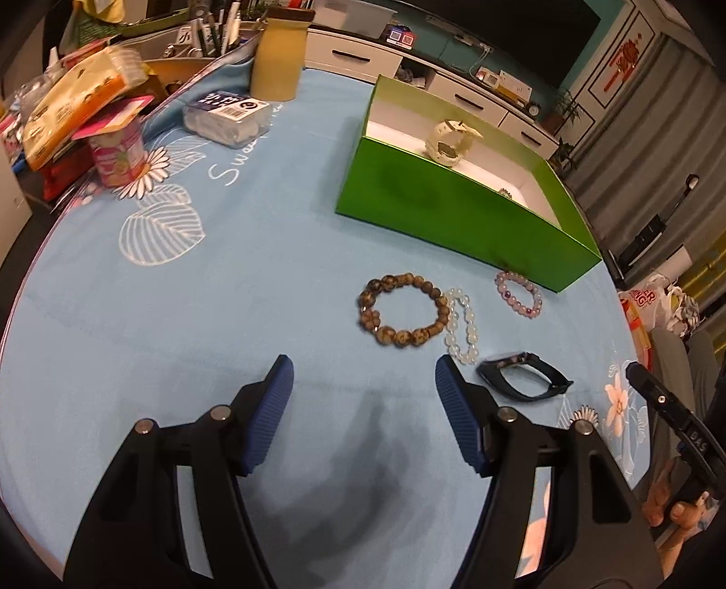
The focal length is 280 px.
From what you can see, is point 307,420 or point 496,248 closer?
point 307,420

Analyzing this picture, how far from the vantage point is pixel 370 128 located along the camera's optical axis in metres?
0.316

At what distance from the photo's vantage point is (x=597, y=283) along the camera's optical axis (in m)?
0.345

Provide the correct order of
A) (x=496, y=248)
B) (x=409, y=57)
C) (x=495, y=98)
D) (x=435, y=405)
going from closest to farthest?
(x=435, y=405) → (x=496, y=248) → (x=409, y=57) → (x=495, y=98)

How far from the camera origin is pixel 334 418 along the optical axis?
14.1 cm

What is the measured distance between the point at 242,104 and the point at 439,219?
225 mm

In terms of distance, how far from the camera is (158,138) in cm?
20.1

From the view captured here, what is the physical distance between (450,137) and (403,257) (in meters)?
0.191

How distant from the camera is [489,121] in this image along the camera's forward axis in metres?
1.582

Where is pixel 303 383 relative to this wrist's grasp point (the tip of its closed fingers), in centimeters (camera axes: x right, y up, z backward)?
(-3.3, -1.8, -1.5)

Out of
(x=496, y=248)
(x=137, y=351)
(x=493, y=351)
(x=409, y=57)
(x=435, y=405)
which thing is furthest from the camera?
(x=409, y=57)

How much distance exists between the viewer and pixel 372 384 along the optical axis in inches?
6.21

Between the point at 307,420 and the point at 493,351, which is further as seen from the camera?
the point at 493,351

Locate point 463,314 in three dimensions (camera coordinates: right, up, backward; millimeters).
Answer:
(80, -21, -209)

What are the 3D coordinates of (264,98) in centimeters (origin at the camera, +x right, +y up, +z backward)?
(-13.2, 25.4, -29.3)

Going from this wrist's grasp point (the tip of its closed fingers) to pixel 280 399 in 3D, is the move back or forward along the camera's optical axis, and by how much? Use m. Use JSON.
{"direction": "back", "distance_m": 0.037}

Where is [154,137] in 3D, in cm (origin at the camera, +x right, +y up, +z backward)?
(-21.8, 15.7, -19.9)

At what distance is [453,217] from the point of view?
208 millimetres

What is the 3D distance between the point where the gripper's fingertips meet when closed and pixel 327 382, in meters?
0.034

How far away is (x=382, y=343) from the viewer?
174mm

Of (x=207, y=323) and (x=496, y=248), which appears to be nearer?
(x=207, y=323)

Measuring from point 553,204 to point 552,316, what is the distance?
0.162 metres

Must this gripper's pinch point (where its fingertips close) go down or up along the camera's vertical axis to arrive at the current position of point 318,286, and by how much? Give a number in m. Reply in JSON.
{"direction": "up", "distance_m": 0.035}

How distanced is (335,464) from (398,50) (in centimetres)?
188.4

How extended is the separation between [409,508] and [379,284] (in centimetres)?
14.8

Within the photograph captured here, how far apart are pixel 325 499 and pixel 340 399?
0.195 ft

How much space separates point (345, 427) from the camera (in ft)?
0.459
